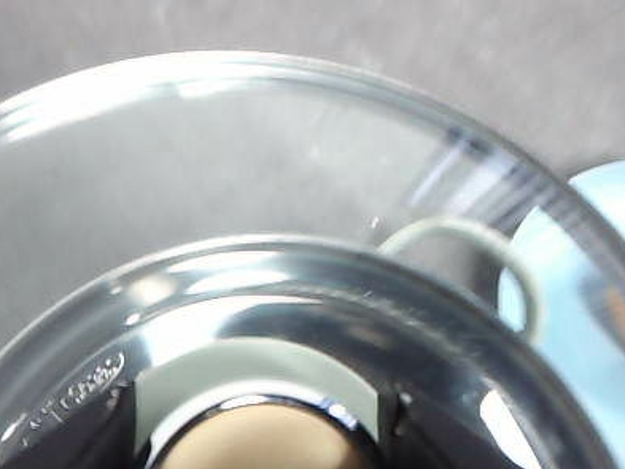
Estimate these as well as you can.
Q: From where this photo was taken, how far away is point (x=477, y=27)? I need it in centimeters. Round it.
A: 50 cm.
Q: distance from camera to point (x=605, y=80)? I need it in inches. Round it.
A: Estimated at 20 in.
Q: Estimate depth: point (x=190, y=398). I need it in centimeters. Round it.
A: It's roughly 11 cm from the lens.
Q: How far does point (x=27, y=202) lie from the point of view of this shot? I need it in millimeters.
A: Estimated at 427 mm.
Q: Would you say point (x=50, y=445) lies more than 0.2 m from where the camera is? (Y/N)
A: N
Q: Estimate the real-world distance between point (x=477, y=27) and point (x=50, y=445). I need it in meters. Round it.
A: I get 0.46 m.
